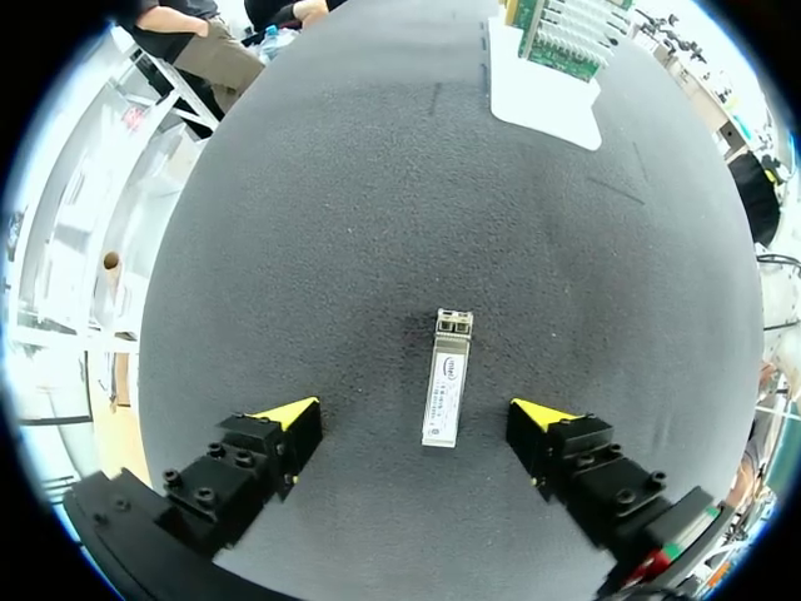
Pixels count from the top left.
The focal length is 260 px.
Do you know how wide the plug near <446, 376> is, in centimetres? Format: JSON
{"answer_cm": 1.4}
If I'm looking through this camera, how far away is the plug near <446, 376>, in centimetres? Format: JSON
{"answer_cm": 10.0}
